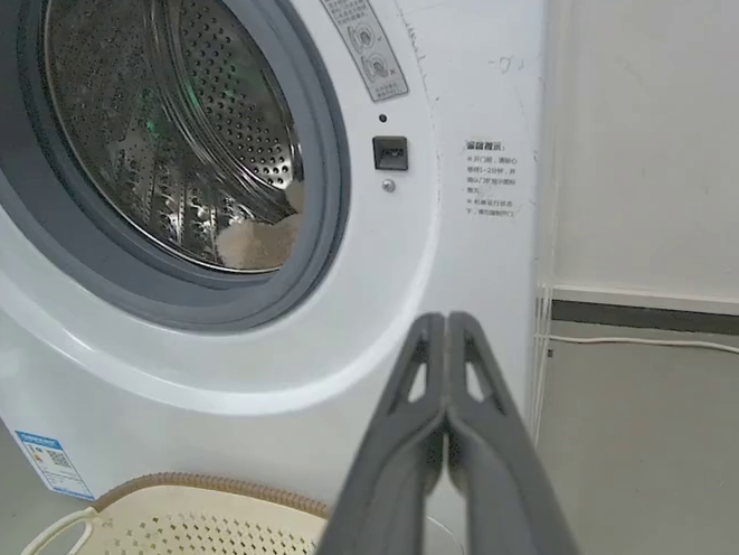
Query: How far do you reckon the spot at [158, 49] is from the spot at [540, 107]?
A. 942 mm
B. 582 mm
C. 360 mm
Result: C.
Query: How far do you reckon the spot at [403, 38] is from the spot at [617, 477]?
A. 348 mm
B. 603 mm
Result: B.
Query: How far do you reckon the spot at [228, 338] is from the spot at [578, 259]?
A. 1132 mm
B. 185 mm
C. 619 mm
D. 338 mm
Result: C.
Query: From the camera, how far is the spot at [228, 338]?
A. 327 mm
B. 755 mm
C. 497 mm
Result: C.
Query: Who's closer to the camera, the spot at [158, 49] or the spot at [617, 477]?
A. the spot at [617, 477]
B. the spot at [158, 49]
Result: B.
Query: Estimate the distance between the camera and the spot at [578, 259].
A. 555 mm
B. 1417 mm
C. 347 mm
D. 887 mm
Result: D.
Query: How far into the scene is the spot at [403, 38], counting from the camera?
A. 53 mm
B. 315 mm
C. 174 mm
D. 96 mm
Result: B.
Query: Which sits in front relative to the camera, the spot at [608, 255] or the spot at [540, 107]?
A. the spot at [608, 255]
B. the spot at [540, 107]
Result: B.
